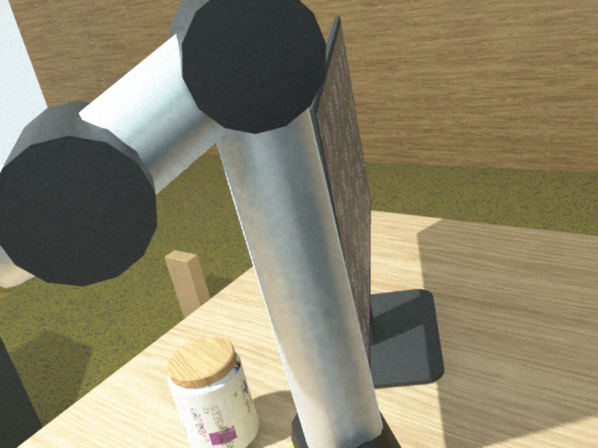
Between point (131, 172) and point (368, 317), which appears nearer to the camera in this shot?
point (131, 172)

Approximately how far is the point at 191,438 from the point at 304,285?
15.77 inches

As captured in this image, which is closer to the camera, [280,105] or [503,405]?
[280,105]

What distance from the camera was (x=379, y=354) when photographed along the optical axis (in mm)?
904

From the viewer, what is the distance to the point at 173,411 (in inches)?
35.28

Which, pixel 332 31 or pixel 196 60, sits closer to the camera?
pixel 196 60

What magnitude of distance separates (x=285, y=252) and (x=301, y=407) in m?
0.153

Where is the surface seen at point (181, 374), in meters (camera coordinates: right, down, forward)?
(-0.135, 0.173, 0.758)

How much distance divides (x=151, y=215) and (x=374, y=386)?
1.805 feet

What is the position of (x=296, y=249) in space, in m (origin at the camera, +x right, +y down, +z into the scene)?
(-0.002, 0.018, 0.470)

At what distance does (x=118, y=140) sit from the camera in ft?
1.251

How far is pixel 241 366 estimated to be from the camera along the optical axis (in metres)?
0.787

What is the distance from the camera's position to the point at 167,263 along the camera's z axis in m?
2.444

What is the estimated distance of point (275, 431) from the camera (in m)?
0.822

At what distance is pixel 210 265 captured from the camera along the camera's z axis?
114.68 inches

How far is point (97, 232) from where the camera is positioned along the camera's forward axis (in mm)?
376

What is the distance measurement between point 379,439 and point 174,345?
55.1 centimetres
